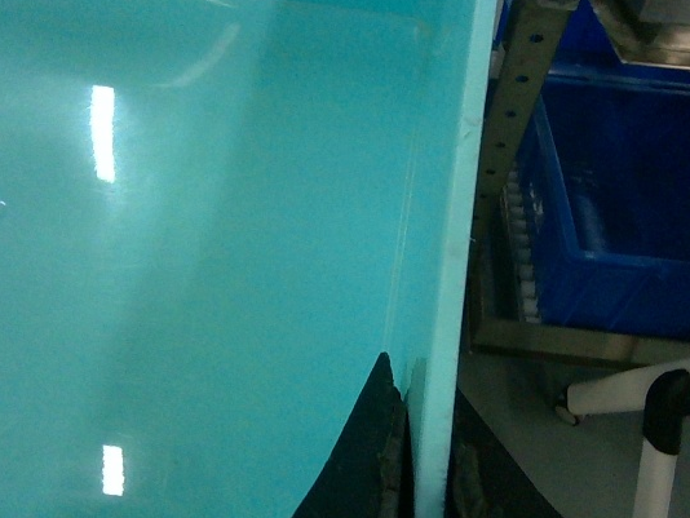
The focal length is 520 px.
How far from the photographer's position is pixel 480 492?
6.6cm

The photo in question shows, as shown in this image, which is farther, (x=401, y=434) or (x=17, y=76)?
(x=17, y=76)

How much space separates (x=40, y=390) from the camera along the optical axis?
0.17 meters

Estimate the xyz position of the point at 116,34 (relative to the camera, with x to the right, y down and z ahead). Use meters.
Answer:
(-0.087, -0.086, 0.198)

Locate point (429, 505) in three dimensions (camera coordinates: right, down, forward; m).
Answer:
(0.011, 0.033, 0.070)

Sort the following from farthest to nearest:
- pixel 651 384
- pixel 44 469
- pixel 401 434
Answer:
pixel 651 384, pixel 44 469, pixel 401 434

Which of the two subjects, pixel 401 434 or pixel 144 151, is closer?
pixel 401 434

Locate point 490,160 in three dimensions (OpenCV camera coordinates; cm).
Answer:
(20.1, -13.7, 71.4)

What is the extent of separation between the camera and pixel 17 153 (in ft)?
0.63

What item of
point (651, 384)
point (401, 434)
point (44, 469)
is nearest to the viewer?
point (401, 434)

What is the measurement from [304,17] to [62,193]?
11.1 cm

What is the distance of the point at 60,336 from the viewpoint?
0.573 ft

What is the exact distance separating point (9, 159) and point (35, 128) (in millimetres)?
14

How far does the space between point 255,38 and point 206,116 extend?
0.04 m

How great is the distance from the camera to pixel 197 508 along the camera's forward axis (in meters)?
0.16

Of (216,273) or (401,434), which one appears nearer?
(401,434)

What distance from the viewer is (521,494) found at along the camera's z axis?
0.07 m

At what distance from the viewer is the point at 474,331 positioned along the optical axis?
80.4 cm

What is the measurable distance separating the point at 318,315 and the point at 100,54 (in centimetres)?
13.0

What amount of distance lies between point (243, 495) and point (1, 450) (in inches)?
3.02

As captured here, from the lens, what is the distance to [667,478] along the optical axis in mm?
607

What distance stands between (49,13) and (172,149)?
2.97 inches

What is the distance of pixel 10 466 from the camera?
162 mm
